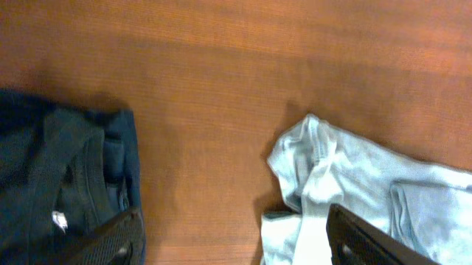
end effector approach distance the navy garment at x=69, y=159 ... 10.0 centimeters
the navy garment at x=69, y=159 left/right of gripper ... left
